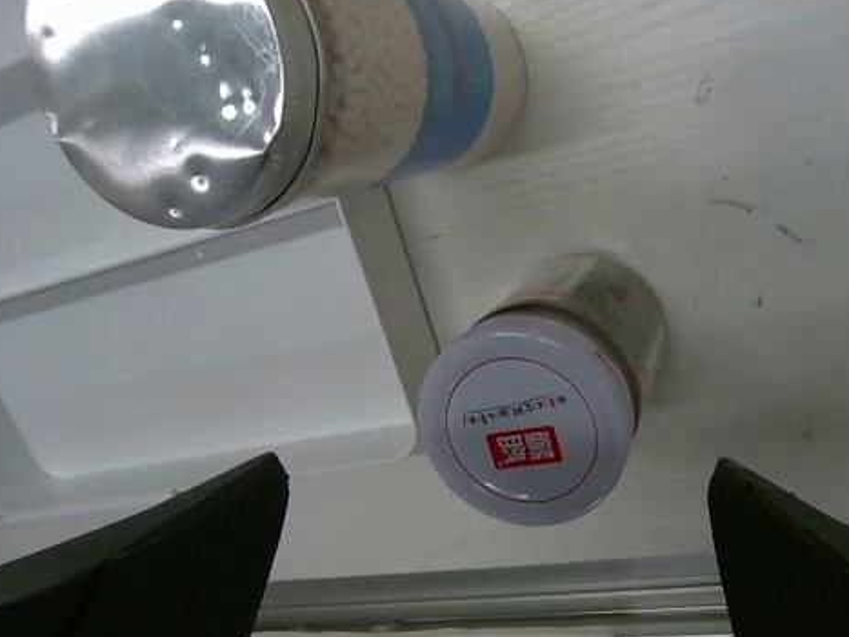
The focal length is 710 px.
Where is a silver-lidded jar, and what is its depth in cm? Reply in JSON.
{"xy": [180, 57], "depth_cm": 12.7}
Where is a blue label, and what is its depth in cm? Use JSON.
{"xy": [459, 55], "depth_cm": 19.4}
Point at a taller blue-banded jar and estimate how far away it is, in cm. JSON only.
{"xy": [224, 84], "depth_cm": 12.7}
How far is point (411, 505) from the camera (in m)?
0.342
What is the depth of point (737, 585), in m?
0.130
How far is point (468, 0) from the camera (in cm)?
22.2
